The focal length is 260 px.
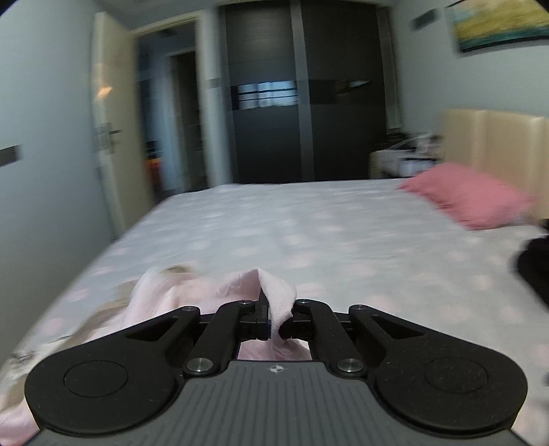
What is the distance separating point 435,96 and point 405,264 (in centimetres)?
167.6

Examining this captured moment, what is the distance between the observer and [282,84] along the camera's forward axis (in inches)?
81.33

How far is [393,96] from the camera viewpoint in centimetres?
206.6

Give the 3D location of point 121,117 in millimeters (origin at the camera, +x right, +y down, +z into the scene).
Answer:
(-1332, -946, 1732)

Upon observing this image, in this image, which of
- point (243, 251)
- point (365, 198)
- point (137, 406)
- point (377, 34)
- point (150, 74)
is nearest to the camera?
point (137, 406)

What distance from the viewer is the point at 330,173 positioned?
2.278 metres

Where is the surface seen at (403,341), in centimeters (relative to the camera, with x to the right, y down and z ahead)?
(3.7, 3.4, 6.5)

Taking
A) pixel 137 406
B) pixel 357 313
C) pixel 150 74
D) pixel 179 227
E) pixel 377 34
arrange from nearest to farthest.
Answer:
pixel 137 406
pixel 357 313
pixel 179 227
pixel 377 34
pixel 150 74

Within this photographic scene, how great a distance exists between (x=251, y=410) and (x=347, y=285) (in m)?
0.579

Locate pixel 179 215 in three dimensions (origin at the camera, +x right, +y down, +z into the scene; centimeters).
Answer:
(-46.3, -6.2, 113.8)

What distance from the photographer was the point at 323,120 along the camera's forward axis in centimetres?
215.4

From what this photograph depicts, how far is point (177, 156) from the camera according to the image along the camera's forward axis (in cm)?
314.4

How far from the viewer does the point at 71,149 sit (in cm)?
121.4

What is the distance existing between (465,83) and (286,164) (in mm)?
1662

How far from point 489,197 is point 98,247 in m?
2.288

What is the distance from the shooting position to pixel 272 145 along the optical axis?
2.230m

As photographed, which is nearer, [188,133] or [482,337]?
[482,337]

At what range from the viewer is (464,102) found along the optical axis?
3.977 ft

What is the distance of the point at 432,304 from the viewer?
48.2 cm

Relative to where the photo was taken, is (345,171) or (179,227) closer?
(179,227)

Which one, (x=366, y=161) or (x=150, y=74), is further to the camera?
(x=150, y=74)

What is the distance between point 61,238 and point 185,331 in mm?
1672

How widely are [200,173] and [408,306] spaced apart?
134.85 inches
